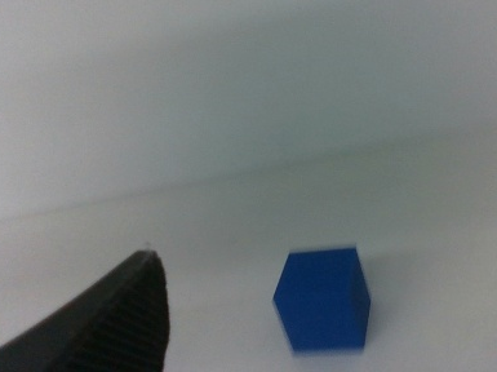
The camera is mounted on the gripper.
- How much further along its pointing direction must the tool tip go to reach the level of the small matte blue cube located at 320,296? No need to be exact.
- 8in
